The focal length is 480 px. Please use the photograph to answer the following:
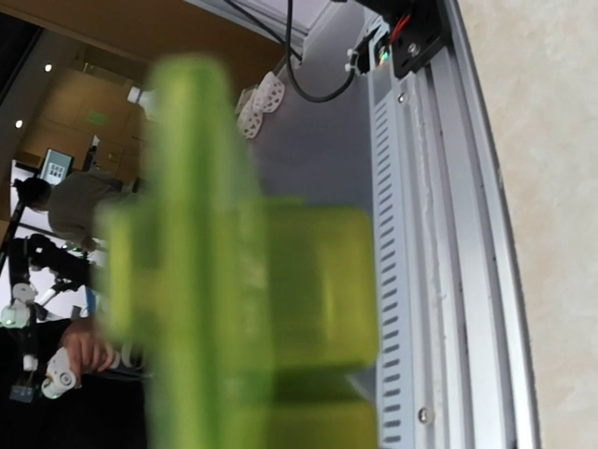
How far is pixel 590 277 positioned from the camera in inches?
8.60

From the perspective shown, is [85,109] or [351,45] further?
[85,109]

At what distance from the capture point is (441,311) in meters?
0.306

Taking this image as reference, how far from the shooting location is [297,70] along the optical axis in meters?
0.741

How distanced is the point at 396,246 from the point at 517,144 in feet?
0.408

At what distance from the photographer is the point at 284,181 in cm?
64.0

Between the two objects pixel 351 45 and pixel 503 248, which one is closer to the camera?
pixel 503 248

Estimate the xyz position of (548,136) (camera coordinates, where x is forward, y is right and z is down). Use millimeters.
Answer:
(269, 156, -54)

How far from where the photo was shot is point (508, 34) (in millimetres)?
325

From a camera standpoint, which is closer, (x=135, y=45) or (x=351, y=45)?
(x=351, y=45)

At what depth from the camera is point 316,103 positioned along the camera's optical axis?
623mm

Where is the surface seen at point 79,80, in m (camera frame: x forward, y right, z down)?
(5.286, -2.567, -1.720)

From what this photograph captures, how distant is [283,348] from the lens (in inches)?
2.67

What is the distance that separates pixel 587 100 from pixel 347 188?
25.9 cm

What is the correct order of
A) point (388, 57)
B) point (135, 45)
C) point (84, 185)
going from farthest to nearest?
point (84, 185) → point (135, 45) → point (388, 57)

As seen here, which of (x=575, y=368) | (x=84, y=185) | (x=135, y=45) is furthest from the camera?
(x=84, y=185)

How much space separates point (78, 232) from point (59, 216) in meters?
0.141

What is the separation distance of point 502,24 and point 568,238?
0.189 metres

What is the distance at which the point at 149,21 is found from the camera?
1344 millimetres

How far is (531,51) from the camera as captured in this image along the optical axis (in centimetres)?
29.9

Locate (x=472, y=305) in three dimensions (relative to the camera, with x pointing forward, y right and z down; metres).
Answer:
(0.285, 0.111, 0.050)

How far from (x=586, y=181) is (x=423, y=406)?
0.556 ft

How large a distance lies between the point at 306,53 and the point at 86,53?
554.7 cm
